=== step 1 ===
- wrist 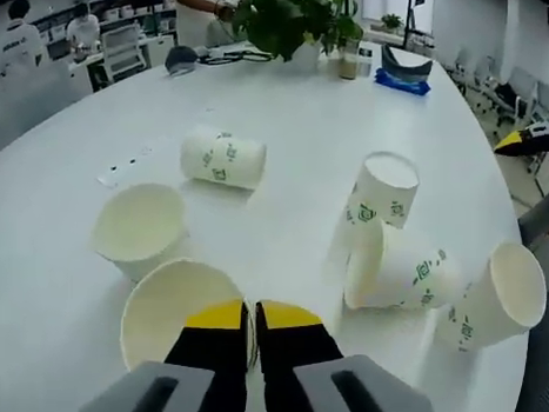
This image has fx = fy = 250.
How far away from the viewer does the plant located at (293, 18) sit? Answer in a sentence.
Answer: I'd say 486mm.
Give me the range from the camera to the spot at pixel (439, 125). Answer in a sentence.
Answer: The depth is 463mm.
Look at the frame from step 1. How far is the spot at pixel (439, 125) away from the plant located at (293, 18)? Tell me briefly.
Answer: Straight line: 438mm.
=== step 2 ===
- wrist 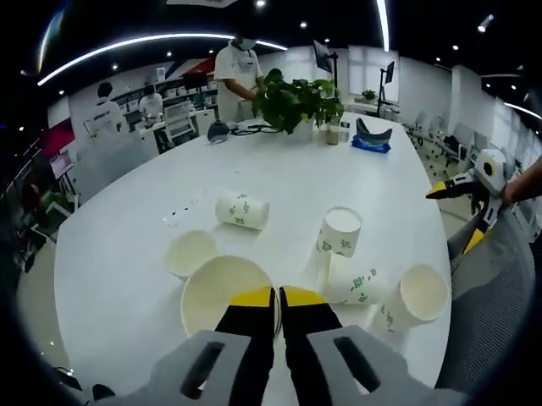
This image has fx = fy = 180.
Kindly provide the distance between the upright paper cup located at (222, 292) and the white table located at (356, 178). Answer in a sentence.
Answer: I get 481mm.
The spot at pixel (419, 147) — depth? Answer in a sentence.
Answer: That's 3007mm.
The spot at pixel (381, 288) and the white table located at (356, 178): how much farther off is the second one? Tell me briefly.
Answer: About 311mm.
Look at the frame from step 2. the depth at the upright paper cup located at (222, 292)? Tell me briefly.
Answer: About 126mm from the camera.
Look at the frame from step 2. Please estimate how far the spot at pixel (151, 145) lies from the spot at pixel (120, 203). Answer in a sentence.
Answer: The distance is about 2361mm.
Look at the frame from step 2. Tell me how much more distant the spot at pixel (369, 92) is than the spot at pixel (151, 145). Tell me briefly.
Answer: Roughly 1028mm.
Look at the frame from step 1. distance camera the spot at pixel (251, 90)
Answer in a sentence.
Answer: It's roughly 566mm from the lens.
